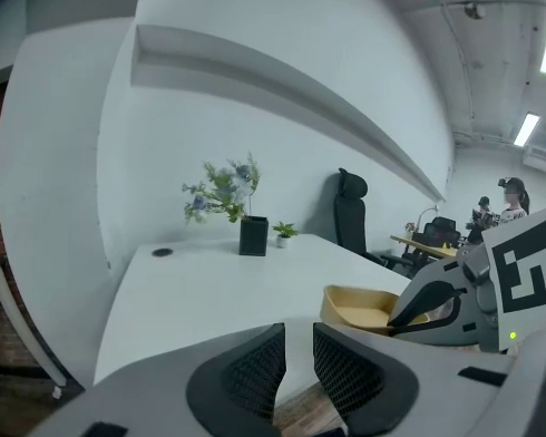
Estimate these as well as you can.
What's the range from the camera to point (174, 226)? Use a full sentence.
From where the picture was taken, point (174, 226) is about 0.647 m away.

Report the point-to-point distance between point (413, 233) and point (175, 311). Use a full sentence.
The actual distance between point (413, 233) and point (175, 311) is close to 1.781 m.

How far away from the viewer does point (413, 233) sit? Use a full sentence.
Point (413, 233) appears at a camera distance of 1.241 m.

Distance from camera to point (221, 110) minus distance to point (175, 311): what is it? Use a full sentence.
The depth gap between point (175, 311) and the farther point (221, 110) is 0.371 m.

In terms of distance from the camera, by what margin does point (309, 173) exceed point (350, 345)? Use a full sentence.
Along the viewing axis, point (309, 173) lies beyond point (350, 345) by 0.875 m.

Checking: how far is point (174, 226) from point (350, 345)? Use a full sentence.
Taking depth into account, point (174, 226) and point (350, 345) are 0.731 m apart.

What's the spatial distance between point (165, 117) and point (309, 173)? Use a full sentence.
The actual distance between point (165, 117) and point (309, 173) is close to 0.725 m.

